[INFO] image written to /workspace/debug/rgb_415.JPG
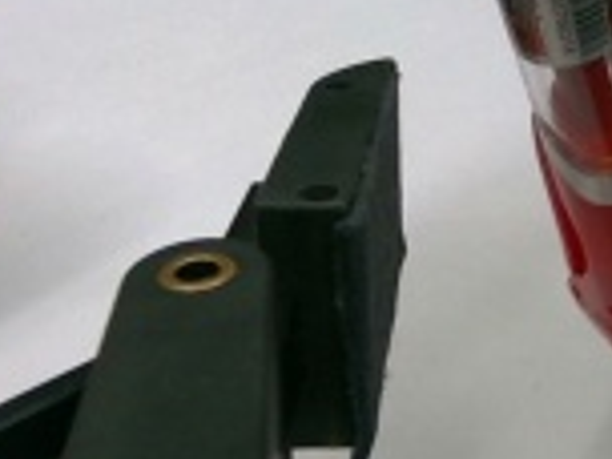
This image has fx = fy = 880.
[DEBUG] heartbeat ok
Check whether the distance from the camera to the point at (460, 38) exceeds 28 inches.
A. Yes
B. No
B
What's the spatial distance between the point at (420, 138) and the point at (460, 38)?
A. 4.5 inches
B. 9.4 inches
A
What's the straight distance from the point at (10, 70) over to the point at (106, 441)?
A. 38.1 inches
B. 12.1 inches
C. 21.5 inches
B
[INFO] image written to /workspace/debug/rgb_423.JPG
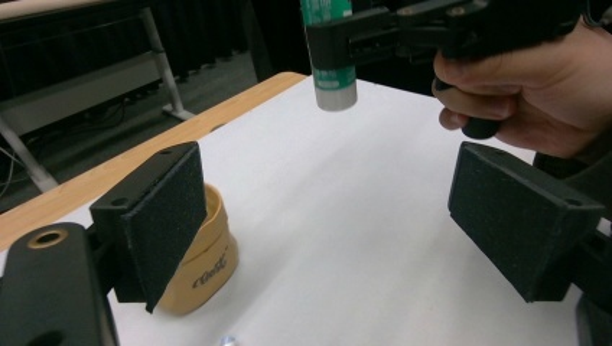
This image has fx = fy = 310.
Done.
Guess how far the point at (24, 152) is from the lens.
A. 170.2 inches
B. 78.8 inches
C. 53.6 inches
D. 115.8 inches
C
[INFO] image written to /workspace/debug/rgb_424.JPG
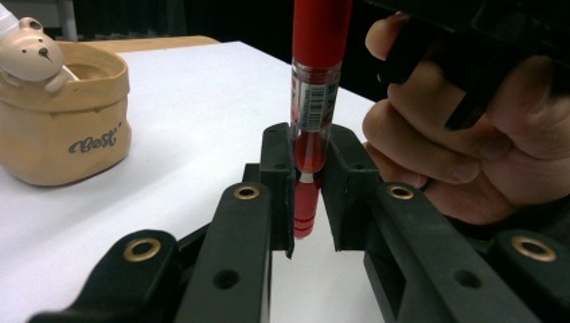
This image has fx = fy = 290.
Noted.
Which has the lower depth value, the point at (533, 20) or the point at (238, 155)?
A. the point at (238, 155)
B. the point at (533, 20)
B
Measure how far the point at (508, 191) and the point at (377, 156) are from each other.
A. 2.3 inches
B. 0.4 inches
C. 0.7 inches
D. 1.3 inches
A
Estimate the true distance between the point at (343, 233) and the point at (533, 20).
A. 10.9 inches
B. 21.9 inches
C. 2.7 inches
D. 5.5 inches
C
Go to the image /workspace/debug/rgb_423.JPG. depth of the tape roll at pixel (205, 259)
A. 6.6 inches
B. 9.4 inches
B
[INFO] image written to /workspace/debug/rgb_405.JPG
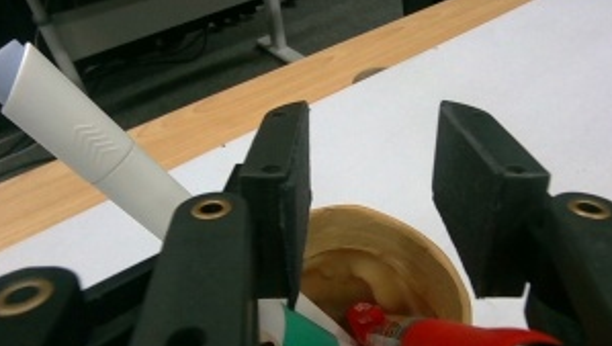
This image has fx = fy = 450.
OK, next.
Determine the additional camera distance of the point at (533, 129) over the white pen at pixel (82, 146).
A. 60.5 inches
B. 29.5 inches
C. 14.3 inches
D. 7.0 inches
D
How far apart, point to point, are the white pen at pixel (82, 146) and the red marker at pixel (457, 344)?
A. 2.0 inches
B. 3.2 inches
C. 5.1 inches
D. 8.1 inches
B
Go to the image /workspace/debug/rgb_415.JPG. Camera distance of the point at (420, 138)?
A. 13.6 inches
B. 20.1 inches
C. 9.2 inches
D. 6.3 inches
A
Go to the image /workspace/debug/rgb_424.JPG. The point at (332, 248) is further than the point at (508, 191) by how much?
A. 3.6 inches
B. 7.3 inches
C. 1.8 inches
A
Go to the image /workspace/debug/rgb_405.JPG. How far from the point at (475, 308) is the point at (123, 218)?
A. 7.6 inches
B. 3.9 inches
A
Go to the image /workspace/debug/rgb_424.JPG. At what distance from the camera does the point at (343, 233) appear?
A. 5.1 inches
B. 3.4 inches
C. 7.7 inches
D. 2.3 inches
B
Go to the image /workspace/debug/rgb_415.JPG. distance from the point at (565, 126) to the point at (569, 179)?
0.5 inches
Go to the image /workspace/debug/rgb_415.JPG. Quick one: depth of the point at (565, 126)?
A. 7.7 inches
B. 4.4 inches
B
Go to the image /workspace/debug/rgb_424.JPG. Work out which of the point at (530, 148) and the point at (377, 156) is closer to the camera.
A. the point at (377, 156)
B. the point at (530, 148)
B
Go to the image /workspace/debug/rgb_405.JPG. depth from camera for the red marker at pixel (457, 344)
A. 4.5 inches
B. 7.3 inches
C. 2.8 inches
C
